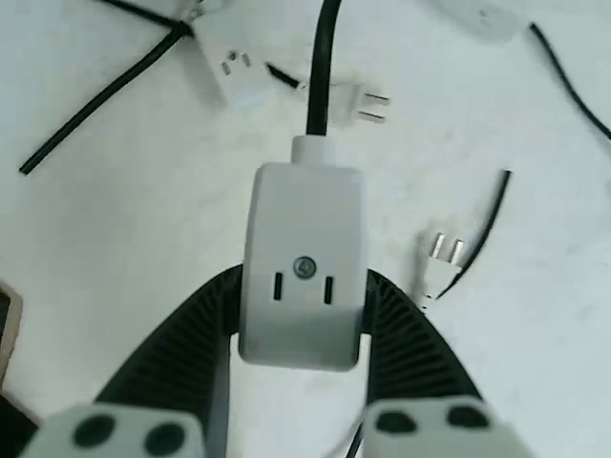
point <119, 100> distance to camera	25.0 cm
viewer distance to point <478, 324>	28.1 cm
farther object (point <162, 354> | point <427, 182>)	point <427, 182>
depth reading for point <563, 158>	27.4 cm
